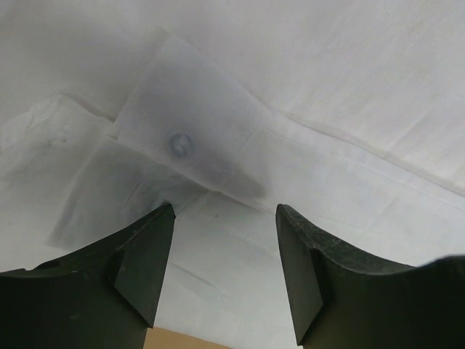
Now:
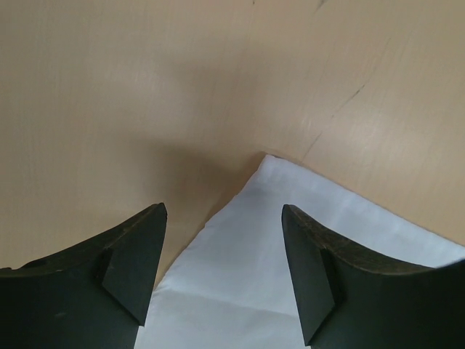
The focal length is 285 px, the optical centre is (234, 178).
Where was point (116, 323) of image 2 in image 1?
on the gripper
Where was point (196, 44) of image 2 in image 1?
out of view
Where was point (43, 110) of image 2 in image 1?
out of view
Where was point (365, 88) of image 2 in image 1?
out of view
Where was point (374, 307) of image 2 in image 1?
on the gripper
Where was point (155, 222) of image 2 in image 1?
on the gripper
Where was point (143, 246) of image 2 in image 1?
on the gripper
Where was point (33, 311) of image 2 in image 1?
on the gripper
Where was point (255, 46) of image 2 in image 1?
out of view
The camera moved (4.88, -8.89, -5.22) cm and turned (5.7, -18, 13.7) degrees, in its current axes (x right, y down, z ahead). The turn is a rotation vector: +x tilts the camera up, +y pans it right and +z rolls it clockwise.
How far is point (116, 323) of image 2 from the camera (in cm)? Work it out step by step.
In image 1: it moves with the camera, so can't triangulate
Depth by eye ≈ 8.8 cm
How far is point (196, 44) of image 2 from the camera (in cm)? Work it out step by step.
In image 1: out of view, so can't triangulate
Depth by eye ≈ 14.6 cm
